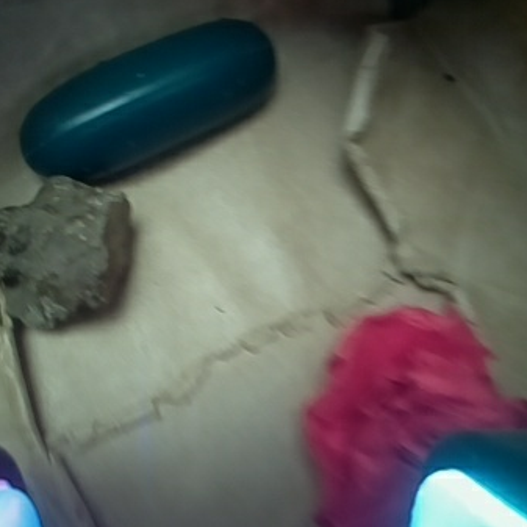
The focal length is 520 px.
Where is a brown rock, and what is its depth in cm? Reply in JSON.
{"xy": [50, 249], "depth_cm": 11.3}
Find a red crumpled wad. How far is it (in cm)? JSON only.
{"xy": [405, 404], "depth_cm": 9.8}
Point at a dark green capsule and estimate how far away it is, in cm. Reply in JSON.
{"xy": [150, 97], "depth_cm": 12.9}
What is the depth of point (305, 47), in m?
0.15
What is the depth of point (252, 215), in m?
0.14
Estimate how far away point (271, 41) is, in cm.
14.0
